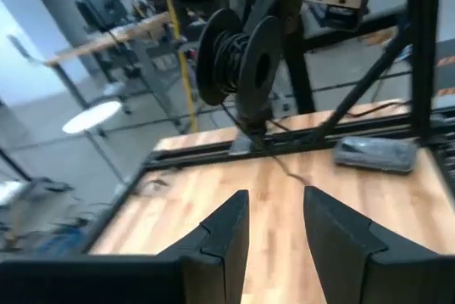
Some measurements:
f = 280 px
<question>Tell me whether the hand should shift up or down, as the wrist camera sees it, to point at the round dark disc seen at column 224, row 21. Return JSON.</question>
<answer>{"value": "up"}</answer>
<question>Tell me whether the hand should shift up or down, as the wrist camera sees it, to point at the small black spool. Return JSON.</question>
<answer>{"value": "up"}</answer>
<question>Along the gripper's forward direction, how far do the fingertips have left to the small black spool in millimetres? Return JSON.</question>
<answer>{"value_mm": 94}</answer>
<question>Compared with the jaws, is the small black spool on the left or the right? Return JSON.</question>
<answer>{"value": "left"}</answer>
<question>Would you say the round dark disc seen at column 224, row 21 is left or right of the gripper? Return JSON.</question>
<answer>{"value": "left"}</answer>
<question>How far to go forward till I'm level with the round dark disc seen at column 224, row 21 in millimetres? Return JSON.</question>
<answer>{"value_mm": 112}</answer>
